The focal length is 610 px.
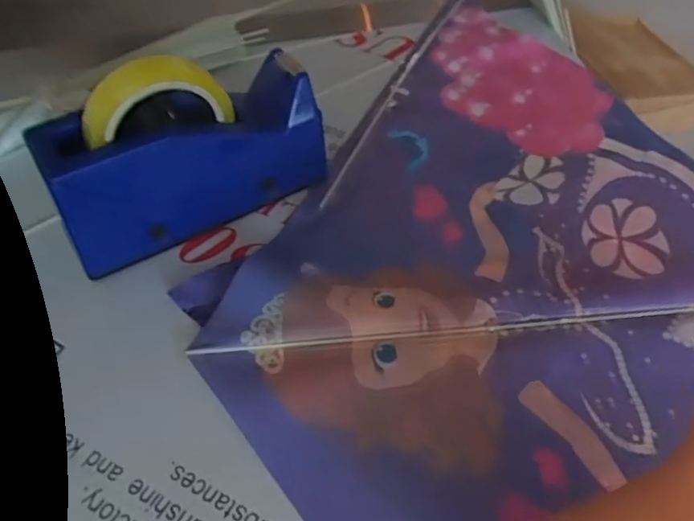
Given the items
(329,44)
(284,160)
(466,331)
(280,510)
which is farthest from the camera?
(329,44)

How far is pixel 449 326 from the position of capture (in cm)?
41.9

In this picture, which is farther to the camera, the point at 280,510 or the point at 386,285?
the point at 386,285

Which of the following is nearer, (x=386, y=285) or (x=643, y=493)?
(x=643, y=493)

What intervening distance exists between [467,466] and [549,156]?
0.298 m

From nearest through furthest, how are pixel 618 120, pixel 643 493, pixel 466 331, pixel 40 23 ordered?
pixel 643 493
pixel 466 331
pixel 618 120
pixel 40 23

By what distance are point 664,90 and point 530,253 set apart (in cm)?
99.5

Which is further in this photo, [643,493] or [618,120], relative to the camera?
[618,120]

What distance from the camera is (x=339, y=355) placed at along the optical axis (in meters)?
0.404

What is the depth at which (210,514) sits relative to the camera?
348 mm

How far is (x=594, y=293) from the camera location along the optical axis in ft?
1.432

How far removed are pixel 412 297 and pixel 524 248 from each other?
10.5 cm

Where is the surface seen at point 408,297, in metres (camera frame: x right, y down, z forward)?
(0.043, 0.026, 0.432)

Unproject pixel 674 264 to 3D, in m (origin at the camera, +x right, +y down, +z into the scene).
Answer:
(0.242, 0.003, 0.455)

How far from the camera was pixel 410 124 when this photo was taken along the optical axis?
0.568 metres

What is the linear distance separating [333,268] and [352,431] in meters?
0.122

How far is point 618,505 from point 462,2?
0.603 meters

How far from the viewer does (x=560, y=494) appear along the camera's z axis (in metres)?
0.349

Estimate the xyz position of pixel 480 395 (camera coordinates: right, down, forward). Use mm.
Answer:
(85, 85, 390)

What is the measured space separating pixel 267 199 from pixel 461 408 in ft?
0.737

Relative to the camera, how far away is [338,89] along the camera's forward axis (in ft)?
1.954

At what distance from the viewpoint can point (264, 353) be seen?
0.409 metres

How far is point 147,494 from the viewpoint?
355 millimetres
